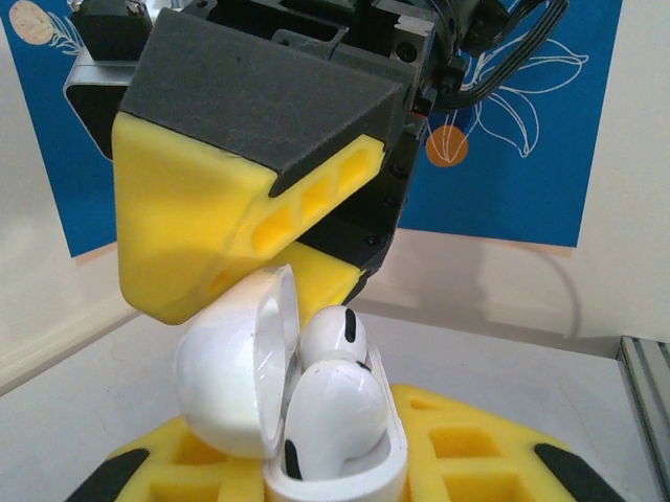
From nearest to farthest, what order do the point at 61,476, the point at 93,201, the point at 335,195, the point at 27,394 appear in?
the point at 335,195, the point at 61,476, the point at 27,394, the point at 93,201

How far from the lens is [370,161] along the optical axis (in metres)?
0.098

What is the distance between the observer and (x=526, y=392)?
1.591 feet

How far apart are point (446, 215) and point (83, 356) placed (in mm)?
575

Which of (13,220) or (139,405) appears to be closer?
(139,405)

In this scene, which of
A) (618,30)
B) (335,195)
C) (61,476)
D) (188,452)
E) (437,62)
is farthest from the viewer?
(618,30)

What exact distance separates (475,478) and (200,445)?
4.2cm

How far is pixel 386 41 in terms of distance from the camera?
4.39 inches

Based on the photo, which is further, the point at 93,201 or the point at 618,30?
the point at 93,201

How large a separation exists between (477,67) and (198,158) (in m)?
0.570

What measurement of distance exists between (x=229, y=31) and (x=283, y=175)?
3.8cm

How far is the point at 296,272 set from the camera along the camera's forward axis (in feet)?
0.488

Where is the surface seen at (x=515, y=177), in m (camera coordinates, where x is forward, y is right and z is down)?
(0.576, 0.253, -0.101)

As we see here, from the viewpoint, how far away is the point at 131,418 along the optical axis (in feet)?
1.533

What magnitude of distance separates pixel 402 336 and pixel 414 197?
0.217 meters

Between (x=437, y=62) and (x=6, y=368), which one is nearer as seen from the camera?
(x=437, y=62)

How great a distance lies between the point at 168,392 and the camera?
0.507 meters

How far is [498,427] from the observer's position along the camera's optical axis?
67 mm

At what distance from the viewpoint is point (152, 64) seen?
0.083m

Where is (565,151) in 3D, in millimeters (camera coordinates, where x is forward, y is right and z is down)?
(539, 304, -129)

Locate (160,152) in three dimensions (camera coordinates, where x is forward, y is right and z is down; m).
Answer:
(0.075, -0.032, -0.018)

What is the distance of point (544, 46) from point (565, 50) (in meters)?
0.025

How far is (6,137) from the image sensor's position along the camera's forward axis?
508 millimetres
